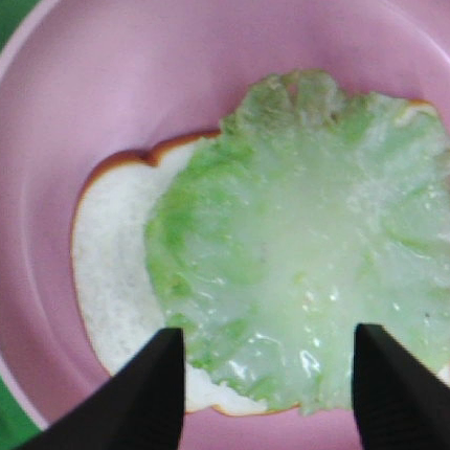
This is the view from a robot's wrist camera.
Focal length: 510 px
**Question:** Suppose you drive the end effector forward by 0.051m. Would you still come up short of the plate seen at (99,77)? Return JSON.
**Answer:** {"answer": true}

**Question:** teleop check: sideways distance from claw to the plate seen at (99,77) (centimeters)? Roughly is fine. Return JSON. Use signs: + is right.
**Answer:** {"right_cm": -6}

